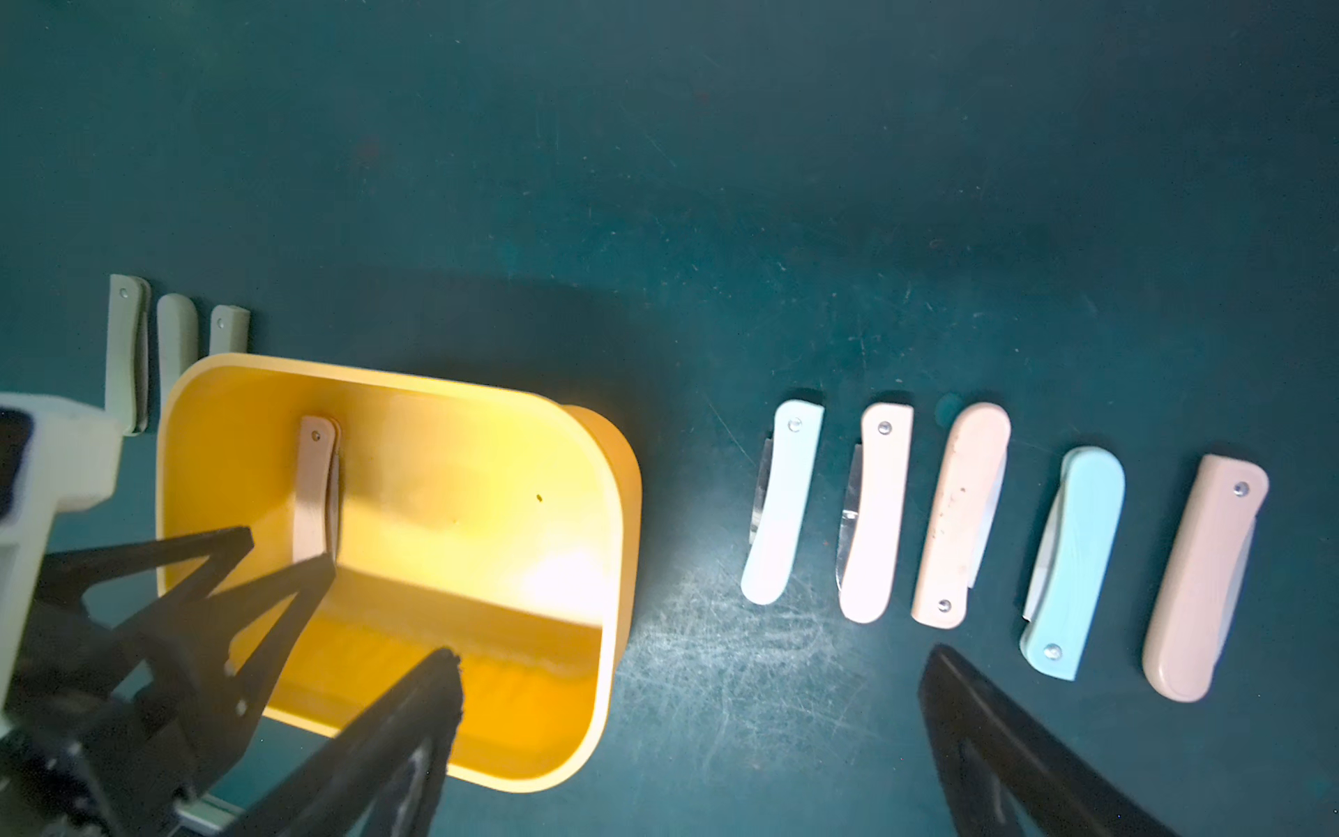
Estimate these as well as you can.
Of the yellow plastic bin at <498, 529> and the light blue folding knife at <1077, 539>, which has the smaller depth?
The light blue folding knife

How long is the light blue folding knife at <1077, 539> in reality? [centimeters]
About 9.9 cm

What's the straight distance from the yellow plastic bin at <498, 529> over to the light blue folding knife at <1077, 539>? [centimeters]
About 28.6 cm

